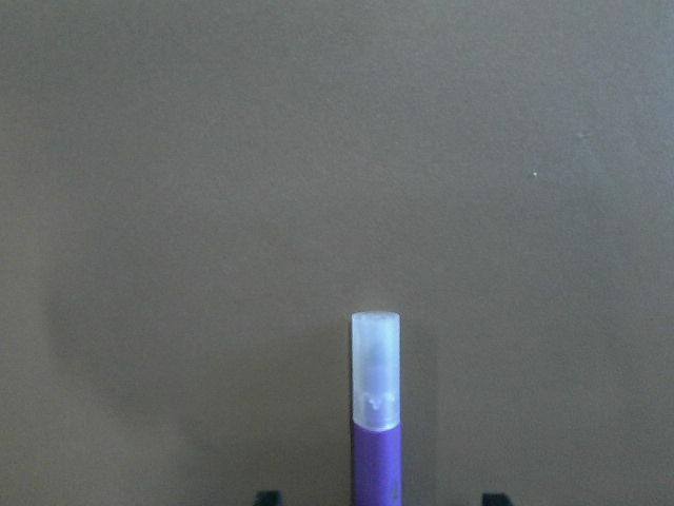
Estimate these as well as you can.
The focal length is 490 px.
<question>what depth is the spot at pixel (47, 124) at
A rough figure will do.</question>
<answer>Around 164mm.</answer>
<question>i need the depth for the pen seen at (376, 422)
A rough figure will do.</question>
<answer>Around 155mm.</answer>
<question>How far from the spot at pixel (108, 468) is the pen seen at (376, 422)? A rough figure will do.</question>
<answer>It's about 97mm.</answer>
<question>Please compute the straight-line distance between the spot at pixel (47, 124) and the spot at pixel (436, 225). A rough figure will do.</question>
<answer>About 136mm.</answer>
